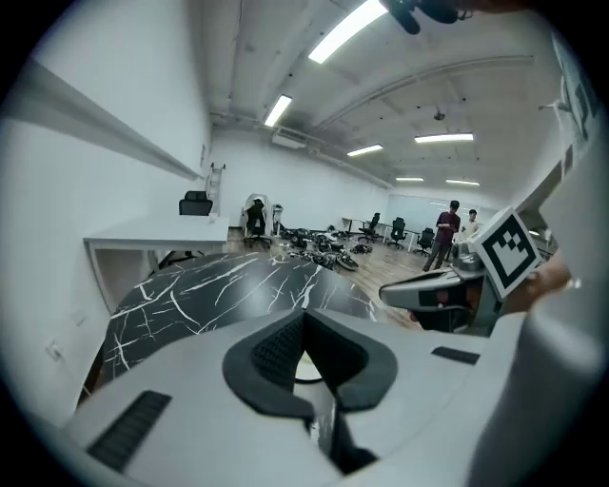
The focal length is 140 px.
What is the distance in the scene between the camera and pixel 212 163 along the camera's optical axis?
3.35 m

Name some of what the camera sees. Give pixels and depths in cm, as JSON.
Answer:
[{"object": "plate", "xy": [307, 368], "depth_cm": 22.4}]

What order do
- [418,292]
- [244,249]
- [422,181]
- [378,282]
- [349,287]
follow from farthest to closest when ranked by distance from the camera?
[422,181] → [244,249] → [378,282] → [349,287] → [418,292]

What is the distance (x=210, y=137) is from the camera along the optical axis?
300.4 cm

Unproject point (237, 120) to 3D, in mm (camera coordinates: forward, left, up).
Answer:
(2851, 1724, 3102)

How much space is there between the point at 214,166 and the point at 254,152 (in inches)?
48.61

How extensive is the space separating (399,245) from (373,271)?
11.139ft

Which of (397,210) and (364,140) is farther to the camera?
(397,210)

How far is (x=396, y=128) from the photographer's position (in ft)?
9.62

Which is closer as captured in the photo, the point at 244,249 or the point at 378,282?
the point at 378,282

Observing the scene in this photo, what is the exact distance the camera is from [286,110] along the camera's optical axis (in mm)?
2862

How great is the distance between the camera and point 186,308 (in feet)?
0.94

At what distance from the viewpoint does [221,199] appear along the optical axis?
3688 mm

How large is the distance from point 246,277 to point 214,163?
4363 mm

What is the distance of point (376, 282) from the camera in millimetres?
2151

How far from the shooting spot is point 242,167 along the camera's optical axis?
3.73 metres

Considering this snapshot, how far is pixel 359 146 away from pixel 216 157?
15.386 ft

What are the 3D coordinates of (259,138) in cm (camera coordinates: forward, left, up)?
(370.3, 136.4, 309.7)
